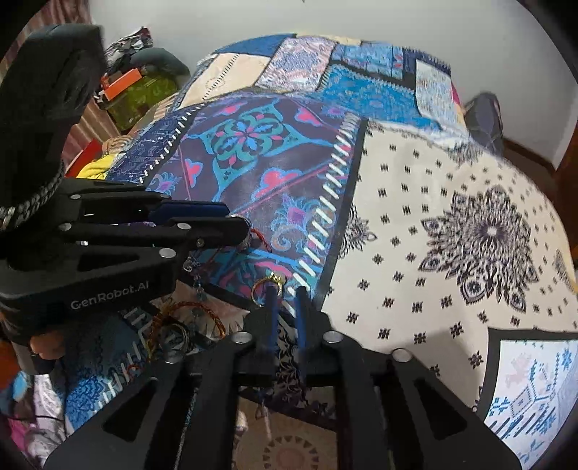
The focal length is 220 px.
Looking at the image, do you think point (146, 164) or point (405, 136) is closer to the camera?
point (405, 136)

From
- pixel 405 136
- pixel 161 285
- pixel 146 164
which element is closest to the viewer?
pixel 161 285

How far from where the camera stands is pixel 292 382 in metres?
0.102

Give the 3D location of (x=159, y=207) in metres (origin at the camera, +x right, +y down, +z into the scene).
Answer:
(-0.074, -0.019, 0.120)

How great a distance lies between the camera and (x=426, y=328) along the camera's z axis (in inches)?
3.36

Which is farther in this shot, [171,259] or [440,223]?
[440,223]

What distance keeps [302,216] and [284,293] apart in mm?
57

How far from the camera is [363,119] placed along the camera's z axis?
0.641 feet

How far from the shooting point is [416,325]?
0.296ft

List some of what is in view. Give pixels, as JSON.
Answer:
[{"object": "braided red-gold bracelet", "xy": [188, 315]}, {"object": "stone", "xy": [266, 287]}]

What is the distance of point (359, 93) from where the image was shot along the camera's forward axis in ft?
1.286

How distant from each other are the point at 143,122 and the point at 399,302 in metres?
1.279

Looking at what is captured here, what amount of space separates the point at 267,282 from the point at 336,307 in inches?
1.81

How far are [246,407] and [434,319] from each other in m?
0.110

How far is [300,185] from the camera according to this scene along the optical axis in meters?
0.168

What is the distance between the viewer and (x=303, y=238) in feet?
0.506

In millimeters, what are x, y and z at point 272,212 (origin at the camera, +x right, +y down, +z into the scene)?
(-6, -20, 166)

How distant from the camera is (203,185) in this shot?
19.0 cm
